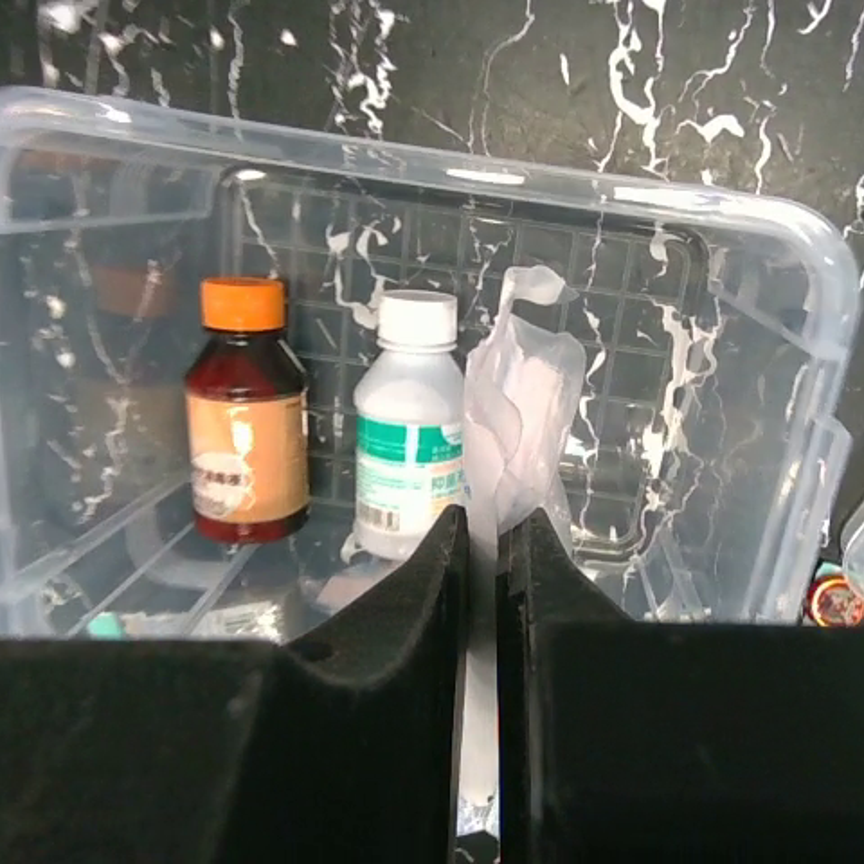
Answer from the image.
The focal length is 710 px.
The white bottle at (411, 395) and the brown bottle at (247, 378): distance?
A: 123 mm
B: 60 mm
B
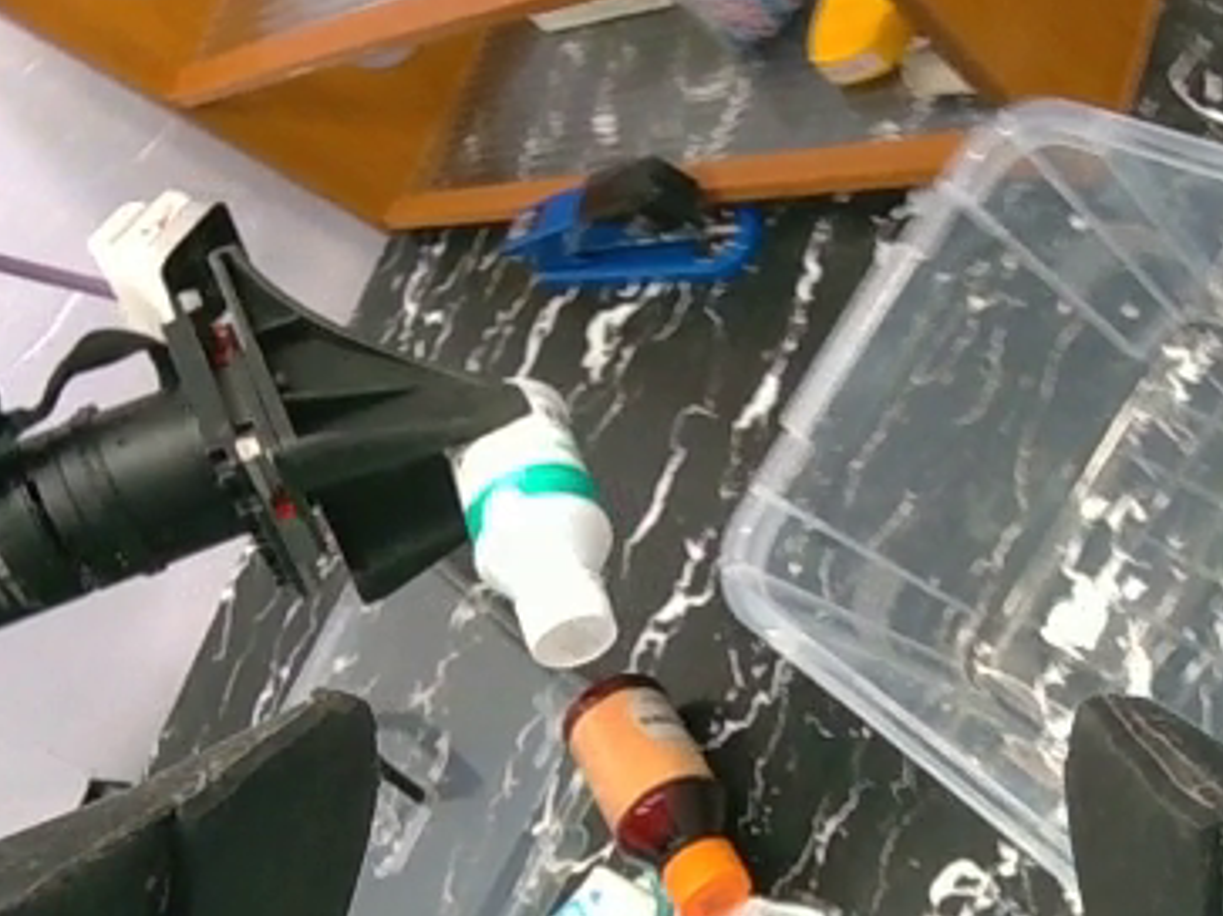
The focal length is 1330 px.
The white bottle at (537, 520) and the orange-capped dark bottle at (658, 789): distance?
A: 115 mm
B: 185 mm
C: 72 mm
A
